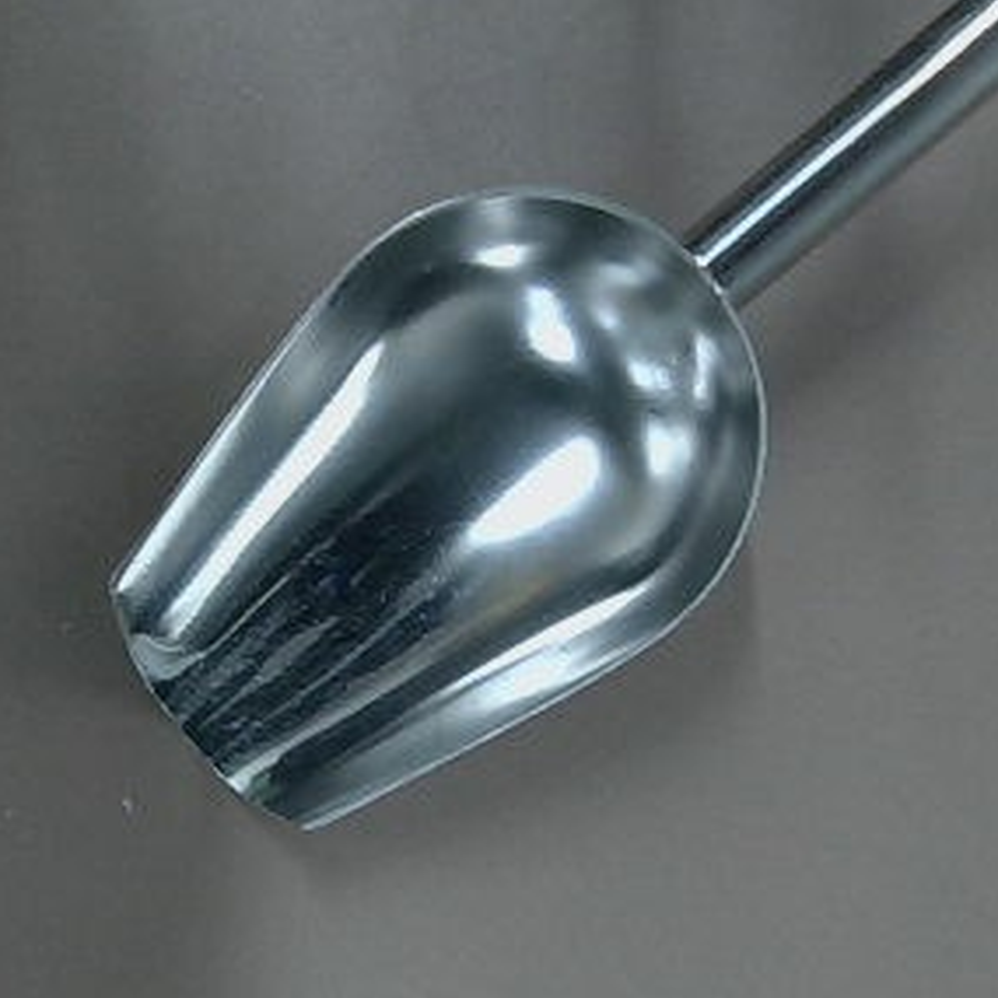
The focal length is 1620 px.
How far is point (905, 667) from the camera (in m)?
0.35
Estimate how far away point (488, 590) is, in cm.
33.7
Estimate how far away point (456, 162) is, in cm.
36.0
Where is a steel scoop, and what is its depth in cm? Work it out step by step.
Position in the image: (453, 509)
Edge pixels: (203, 755), (951, 7)
Size in the image = √((951 - 203)² + (755 - 7)²) = 1058 px
Real size ≈ 21.1 cm
Distance = focal length · real size / size in the image = 1620 · 21.1 / 1058 = 32.3 cm
